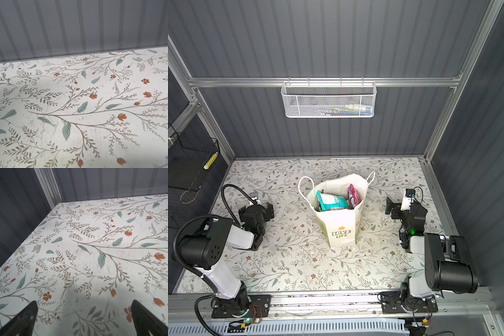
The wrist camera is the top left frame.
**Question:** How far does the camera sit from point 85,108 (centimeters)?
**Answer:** It's roughly 27.7cm from the lens.

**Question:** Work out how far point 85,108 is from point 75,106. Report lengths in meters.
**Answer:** It's about 0.021m.

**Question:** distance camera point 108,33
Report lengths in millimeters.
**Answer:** Close to 446mm.

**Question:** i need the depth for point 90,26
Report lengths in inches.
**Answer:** Somewhere near 17.2in.

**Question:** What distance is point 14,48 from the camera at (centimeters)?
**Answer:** 48.7cm.

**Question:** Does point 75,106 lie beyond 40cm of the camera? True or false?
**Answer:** False

